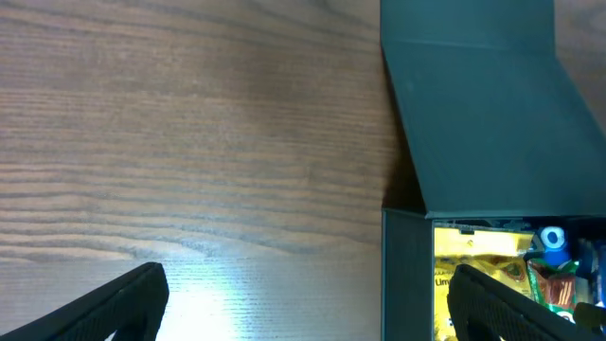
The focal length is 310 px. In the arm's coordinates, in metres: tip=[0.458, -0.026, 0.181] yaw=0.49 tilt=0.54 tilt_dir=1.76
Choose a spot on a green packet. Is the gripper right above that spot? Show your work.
Green packet: at (561, 289)
Spot straight below the gripper: (267, 218)
Gap right in the image ~ 0.222 m
Gap up in the image ~ -0.048 m
Image right, in the arm's axes = (cos(yaw), sin(yaw)) = (cos(0.49), sin(0.49)) = (0.882, 0.471)
Image up, in the arm's axes = (-sin(yaw), cos(yaw)) = (-0.471, 0.882)
Move = gap right * image right + gap up * image up = 0.222 * (0.882, 0.471) + (-0.048) * (-0.471, 0.882) = (0.218, 0.062) m
Goal = tip + move = (0.458, -0.026) + (0.218, 0.062) = (0.676, 0.036) m
Length of the move = sqrt(0.218**2 + 0.062**2) = 0.227 m
Lined up (within 0.02 m)? 0.227 >= 0.02, so no
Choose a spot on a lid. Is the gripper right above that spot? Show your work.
Lid: at (504, 131)
Spot straight below the gripper: (267, 218)
Gap right in the image ~ 0.198 m
Gap up in the image ~ 0.079 m
Image right, in the arm's axes = (cos(yaw), sin(yaw)) = (cos(0.49), sin(0.49)) = (0.882, 0.471)
Image up, in the arm's axes = (-sin(yaw), cos(yaw)) = (-0.471, 0.882)
Move = gap right * image right + gap up * image up = 0.198 * (0.882, 0.471) + 0.079 * (-0.471, 0.882) = (0.137, 0.163) m
Goal = tip + move = (0.458, -0.026) + (0.137, 0.163) = (0.595, 0.137) m
Length of the move = sqrt(0.137**2 + 0.163**2) = 0.213 m
Lined up (within 0.02 m)? 0.213 >= 0.02, so no
